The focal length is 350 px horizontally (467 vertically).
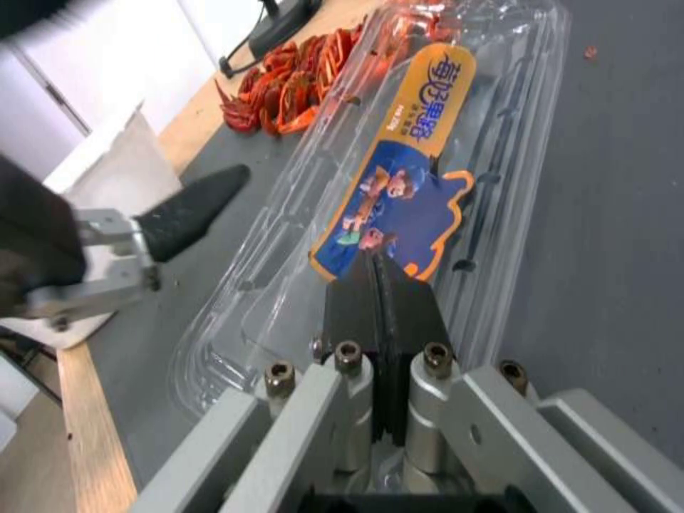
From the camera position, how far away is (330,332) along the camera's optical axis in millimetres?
104

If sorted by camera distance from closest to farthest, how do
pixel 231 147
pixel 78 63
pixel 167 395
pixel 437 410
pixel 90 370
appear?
pixel 437 410
pixel 167 395
pixel 90 370
pixel 231 147
pixel 78 63

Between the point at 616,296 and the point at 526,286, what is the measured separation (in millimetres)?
28

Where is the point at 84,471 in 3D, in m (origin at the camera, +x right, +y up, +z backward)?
(-0.166, -0.102, -0.222)

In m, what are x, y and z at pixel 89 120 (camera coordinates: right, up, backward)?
(-0.728, 0.301, -0.987)

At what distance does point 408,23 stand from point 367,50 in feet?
0.127

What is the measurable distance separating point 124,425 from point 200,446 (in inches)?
8.02

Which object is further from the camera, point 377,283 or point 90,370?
point 90,370

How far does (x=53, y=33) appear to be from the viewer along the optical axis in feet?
2.989

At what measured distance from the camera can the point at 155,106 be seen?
109.3 centimetres

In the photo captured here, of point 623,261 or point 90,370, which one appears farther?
point 90,370

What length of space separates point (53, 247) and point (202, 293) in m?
0.130

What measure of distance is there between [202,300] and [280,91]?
20.7 centimetres

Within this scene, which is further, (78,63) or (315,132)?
(78,63)

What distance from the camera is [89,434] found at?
242 mm

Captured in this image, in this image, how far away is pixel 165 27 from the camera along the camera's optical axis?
3.531ft

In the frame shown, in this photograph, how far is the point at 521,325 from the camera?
0.130m

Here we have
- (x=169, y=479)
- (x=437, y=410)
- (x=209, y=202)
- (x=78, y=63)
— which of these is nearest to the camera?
(x=169, y=479)

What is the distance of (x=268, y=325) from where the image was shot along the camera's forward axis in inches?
8.04

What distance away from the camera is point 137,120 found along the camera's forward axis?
0.343m

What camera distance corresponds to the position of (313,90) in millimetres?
341

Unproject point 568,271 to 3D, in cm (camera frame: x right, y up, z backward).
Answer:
(8.6, -0.3, -13.1)

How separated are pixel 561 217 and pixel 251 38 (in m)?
0.639
